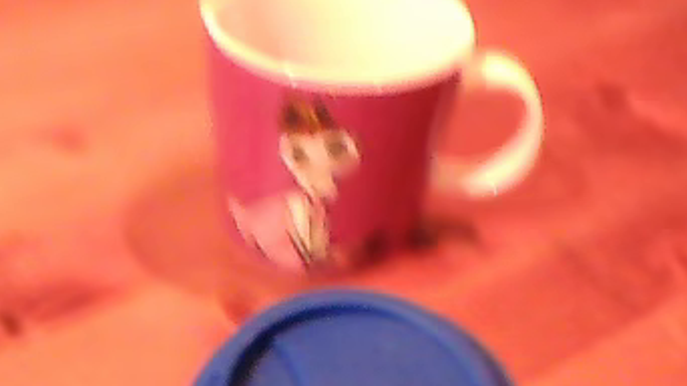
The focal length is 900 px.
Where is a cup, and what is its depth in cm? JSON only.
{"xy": [342, 55], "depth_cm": 31.6}
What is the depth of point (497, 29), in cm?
45.0
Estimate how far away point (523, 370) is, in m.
0.275
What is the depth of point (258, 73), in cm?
24.8
